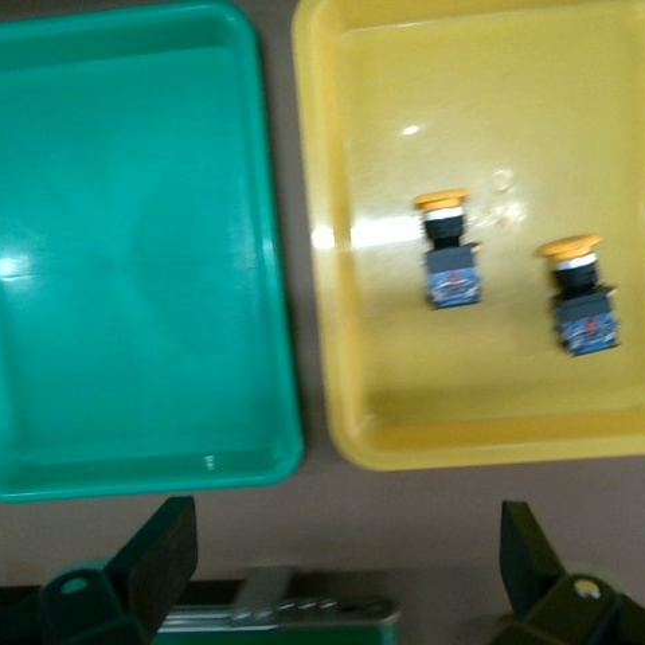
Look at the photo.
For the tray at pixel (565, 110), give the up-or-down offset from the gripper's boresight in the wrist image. Up by 18 centimeters
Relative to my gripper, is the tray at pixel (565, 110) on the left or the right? Right
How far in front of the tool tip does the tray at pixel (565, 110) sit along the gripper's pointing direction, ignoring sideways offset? ~22 centimeters
